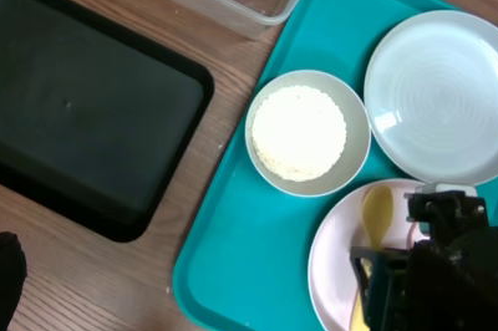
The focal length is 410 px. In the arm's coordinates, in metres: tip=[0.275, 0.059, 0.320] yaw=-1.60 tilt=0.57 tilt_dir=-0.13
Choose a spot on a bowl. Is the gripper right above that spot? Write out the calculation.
Bowl: pixel (319, 187)
Where the gripper would land: (194, 179)
Gap right in the image ≈ 0.122 m
Gap up in the image ≈ -0.005 m
Image right, in the arm's axes = (cos(yaw), sin(yaw)) = (cos(-1.60), sin(-1.60)) = (-0.029, -1.000)
Image up, in the arm's axes = (-sin(yaw), cos(yaw)) = (1.000, -0.029)
Move = gap right * image right + gap up * image up = 0.122 * (-0.029, -1.000) + (-0.005) * (1.000, -0.029) = (-0.009, -0.122) m
Target = tip + move = (0.275, 0.059) + (-0.009, -0.122) = (0.266, -0.063) m
Distance to move = sqrt((-0.009)^2 + (-0.122)^2) = 0.122 m
Lined up (within 0.02 m)? 0.122 >= 0.02, so no
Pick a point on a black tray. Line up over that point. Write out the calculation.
Black tray: pixel (45, 97)
Where the gripper would land: (194, 179)
Gap right in the image ≈ -0.157 m
Gap up in the image ≈ 0.082 m
Image right, in the arm's axes = (cos(yaw), sin(yaw)) = (cos(-1.60), sin(-1.60)) = (-0.029, -1.000)
Image up, in the arm's axes = (-sin(yaw), cos(yaw)) = (1.000, -0.029)
Move = gap right * image right + gap up * image up = -0.157 * (-0.029, -1.000) + 0.082 * (1.000, -0.029) = (0.087, 0.155) m
Target = tip + move = (0.275, 0.059) + (0.087, 0.155) = (0.362, 0.214) m
Distance to move = sqrt(0.087^2 + 0.155^2) = 0.178 m
Lined up before the move (within 0.02 m)? 0.178 >= 0.02, so no
